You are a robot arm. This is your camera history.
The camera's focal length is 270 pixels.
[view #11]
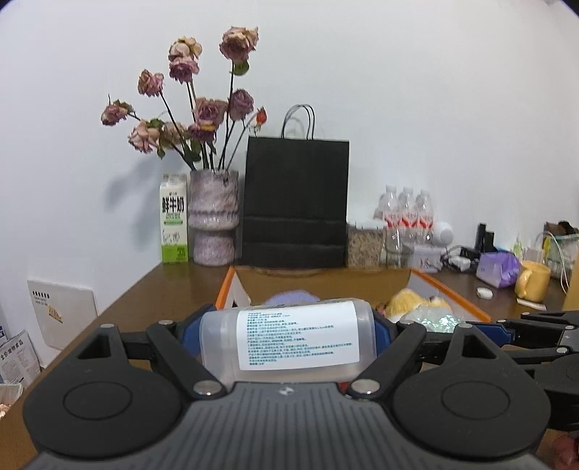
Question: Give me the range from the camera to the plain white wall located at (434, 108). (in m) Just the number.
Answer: 0.73

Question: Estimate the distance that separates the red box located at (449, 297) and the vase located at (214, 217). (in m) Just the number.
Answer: 0.54

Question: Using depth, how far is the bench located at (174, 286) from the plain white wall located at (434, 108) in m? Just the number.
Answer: 0.93

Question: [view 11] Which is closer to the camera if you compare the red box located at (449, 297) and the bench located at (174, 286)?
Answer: red box

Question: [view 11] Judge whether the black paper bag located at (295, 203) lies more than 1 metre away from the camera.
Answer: No

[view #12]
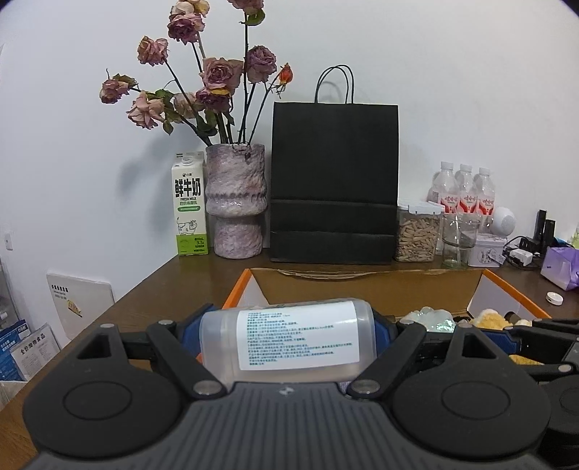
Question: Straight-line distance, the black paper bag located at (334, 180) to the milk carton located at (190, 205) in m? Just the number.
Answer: 0.32

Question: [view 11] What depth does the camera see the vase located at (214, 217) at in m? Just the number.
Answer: 0.64

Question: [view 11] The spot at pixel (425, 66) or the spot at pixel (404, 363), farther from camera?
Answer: spot at pixel (425, 66)

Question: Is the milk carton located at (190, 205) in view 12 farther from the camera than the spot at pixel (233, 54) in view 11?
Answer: Yes

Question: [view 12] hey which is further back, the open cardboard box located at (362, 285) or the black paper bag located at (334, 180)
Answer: black paper bag

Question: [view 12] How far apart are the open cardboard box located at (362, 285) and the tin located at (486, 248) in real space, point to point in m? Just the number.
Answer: 0.40

